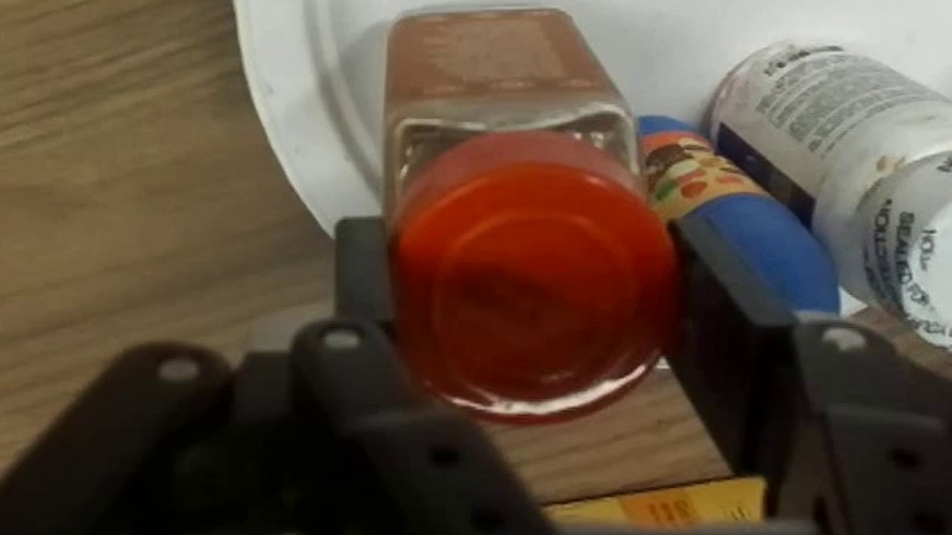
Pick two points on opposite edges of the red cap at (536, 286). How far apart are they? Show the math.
Real size ≈ 4.3 cm
Edge pixels: (530, 133), (542, 418)
Size in pixels = √((542 - 530)² + (418 - 133)²) = 285 px
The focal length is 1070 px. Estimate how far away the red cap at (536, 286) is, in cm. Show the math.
Depth = focal length × real size / size in pixels = 1070 × 4.3 / 285 = 16.1 cm
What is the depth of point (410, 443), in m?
0.098
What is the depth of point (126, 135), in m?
0.268
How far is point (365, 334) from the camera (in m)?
0.127
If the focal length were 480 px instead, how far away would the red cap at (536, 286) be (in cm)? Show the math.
Depth = focal length × real size / size in pixels = 480 × 4.3 / 285 = 7.2 cm
